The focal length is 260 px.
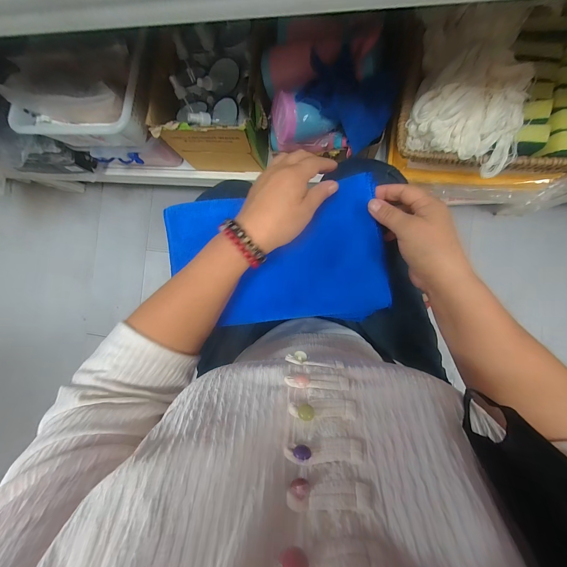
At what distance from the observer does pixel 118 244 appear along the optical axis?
3.019 feet

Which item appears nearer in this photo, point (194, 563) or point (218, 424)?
point (194, 563)

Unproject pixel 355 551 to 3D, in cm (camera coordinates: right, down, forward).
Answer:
(3.6, 13.3, 12.9)

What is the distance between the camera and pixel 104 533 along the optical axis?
0.13 meters

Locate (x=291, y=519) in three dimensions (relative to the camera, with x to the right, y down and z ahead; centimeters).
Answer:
(0.5, 13.5, 14.8)

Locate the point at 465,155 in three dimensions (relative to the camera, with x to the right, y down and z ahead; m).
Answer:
(0.279, -0.197, 0.398)

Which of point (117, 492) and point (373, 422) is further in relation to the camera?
point (373, 422)

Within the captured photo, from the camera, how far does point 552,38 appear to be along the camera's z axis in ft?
1.30

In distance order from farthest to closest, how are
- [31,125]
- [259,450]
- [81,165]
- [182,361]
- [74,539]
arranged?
[81,165]
[31,125]
[182,361]
[259,450]
[74,539]

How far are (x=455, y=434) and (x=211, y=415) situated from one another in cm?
16.8

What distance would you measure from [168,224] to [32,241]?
1069 millimetres

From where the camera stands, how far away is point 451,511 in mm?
135

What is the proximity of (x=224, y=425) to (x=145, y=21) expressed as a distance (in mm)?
381

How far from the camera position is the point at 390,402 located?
0.656 feet

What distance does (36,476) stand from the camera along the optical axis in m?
0.17

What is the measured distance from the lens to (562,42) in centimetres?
39.5

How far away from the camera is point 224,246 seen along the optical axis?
26.0 centimetres

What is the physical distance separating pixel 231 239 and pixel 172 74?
0.47m

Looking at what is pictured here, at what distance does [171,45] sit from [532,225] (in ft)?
3.32

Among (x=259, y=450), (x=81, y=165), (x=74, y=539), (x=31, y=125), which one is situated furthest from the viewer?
(x=81, y=165)

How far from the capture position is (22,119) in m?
0.49

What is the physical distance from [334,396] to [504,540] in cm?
11.2

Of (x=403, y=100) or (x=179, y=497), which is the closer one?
(x=179, y=497)
